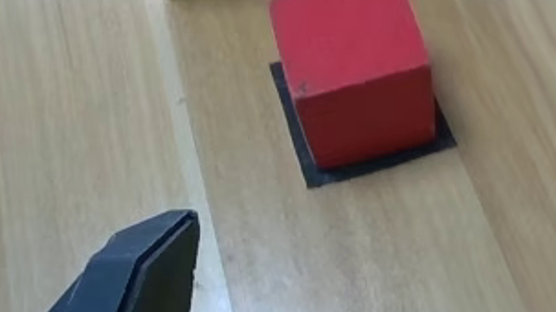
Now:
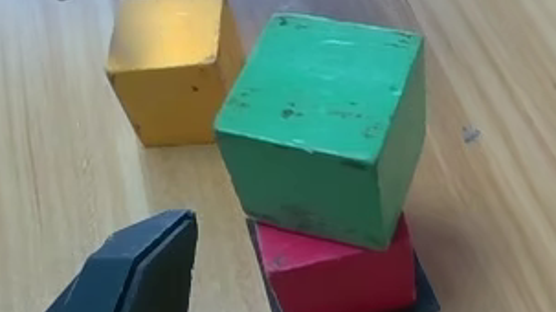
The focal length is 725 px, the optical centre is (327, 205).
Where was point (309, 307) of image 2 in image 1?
[331, 142]
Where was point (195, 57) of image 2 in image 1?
out of view
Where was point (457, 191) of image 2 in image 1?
[477, 36]
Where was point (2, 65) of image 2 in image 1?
out of view
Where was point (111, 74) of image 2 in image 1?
out of view
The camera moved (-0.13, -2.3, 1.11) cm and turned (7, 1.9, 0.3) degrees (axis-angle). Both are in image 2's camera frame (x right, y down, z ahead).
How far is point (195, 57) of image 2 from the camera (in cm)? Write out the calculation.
In image 1: out of view, so can't triangulate
Depth by eye: about 24.4 cm
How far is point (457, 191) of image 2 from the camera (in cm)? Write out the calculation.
In image 1: (477, 36)
Lens distortion: small
With the camera's turn undone = (477, 36) rotated by (-7, -1.9, -0.3) degrees = (449, 127)
Parallax in y = 127 - 191 = -64 px
Pixels from centre = 127 - 205 = -78 px
Depth = (focal length * move down - pixels from centre * move ahead) / parallax = (725 * (-2.3) - (-78) * 1.11) / (-64) = (-1667.5 - (-86.58)) / (-64) = -1580.92 / (-64) = 24.7 cm
